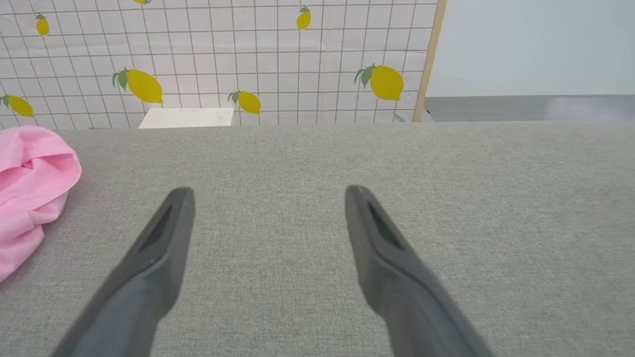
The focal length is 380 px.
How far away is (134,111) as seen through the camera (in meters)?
0.90

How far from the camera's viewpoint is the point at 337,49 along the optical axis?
0.87m

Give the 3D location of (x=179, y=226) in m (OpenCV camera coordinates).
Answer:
(-0.033, 0.012, 0.089)

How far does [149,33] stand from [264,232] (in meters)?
0.71

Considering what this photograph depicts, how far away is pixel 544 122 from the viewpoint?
49.3cm

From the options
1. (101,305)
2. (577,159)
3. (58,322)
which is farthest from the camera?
(577,159)

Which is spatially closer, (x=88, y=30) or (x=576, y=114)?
(x=88, y=30)

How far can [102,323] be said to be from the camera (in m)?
0.06

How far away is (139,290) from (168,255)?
0.41 inches

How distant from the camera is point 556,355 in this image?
0.23 metres

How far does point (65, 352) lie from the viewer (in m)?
0.06

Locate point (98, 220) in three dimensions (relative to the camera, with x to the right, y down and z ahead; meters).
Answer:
(-0.178, 0.035, 0.285)

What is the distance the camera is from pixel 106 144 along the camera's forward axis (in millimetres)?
386

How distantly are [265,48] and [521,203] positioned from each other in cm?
66.4

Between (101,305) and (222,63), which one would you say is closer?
(101,305)

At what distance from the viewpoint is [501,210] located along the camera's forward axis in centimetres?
33.1

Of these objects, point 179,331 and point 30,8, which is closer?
point 179,331

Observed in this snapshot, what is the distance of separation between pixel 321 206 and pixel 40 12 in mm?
832

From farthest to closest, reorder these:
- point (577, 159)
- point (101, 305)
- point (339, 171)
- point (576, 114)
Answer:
point (576, 114) > point (577, 159) > point (339, 171) > point (101, 305)

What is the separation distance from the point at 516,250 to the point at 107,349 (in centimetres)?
29.5

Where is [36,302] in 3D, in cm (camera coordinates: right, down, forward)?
(-18.5, 8.3, 22.4)

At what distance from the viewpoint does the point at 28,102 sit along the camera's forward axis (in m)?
0.85

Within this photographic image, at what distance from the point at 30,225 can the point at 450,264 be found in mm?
300
